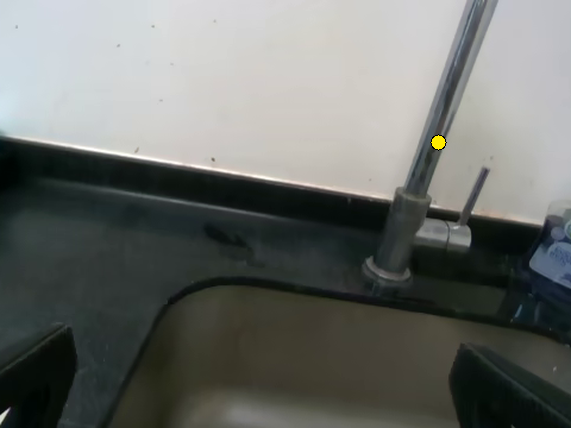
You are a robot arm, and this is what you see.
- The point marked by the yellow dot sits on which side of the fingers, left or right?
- Right
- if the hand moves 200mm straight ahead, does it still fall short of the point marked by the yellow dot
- Yes
